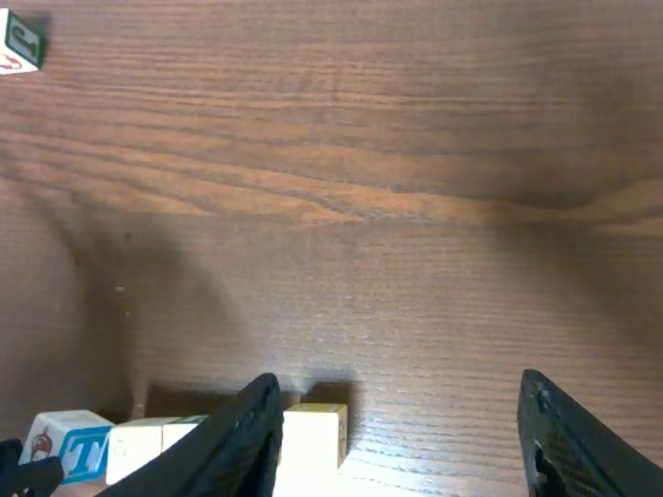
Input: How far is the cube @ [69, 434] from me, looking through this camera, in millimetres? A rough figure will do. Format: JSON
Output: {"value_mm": 236}
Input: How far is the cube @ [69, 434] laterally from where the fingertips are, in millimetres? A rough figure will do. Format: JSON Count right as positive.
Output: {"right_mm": -172}
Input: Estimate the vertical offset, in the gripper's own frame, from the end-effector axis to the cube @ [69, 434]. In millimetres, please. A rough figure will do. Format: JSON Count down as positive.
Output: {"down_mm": 118}
